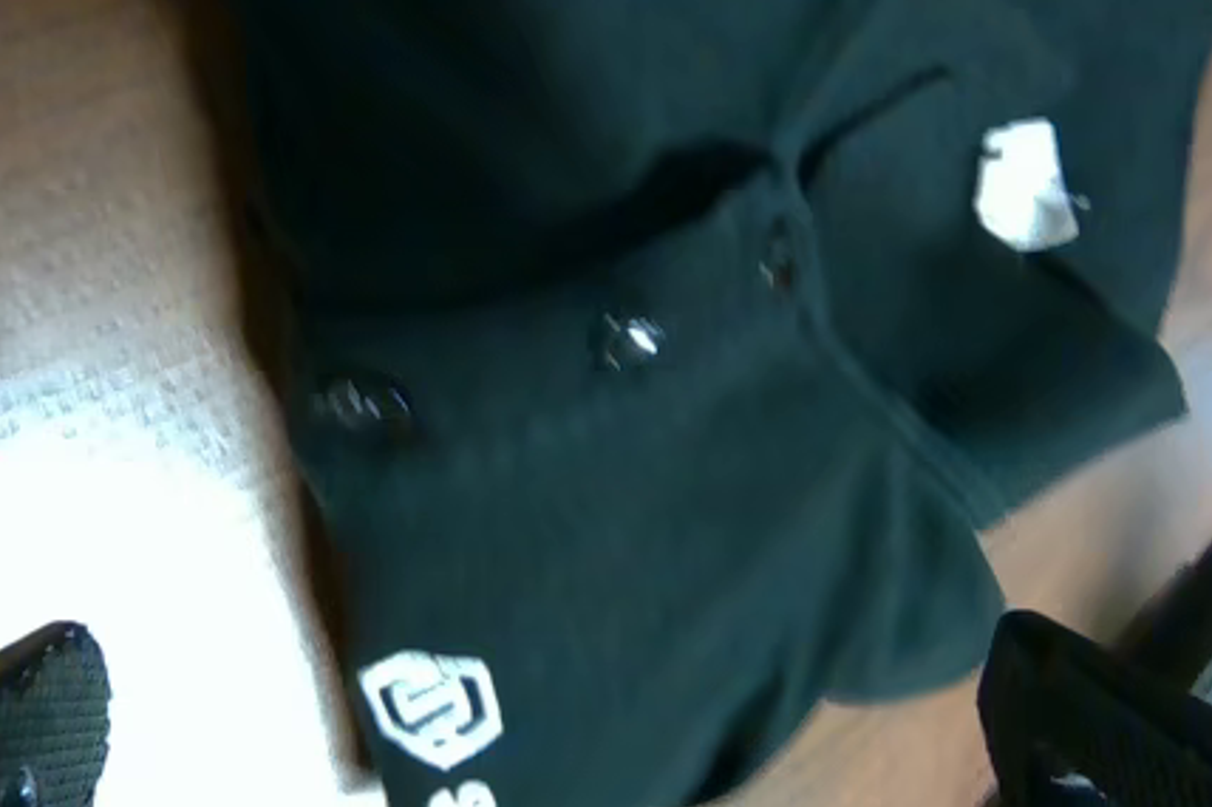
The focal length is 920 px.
<question>Relative to where the white logo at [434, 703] is in the frame, is the garment at [692, 378] up or down?
1) down
2) up</question>
<answer>2</answer>
<question>Hey, quick question: would the white logo be narrow enough for the gripper if the fingers open to 0.3in?
1) No
2) Yes</question>
<answer>1</answer>
<question>In the wrist camera image, does the garment at [692, 378] need to be moved right or left to be at the white logo?
1) left
2) right</question>
<answer>1</answer>
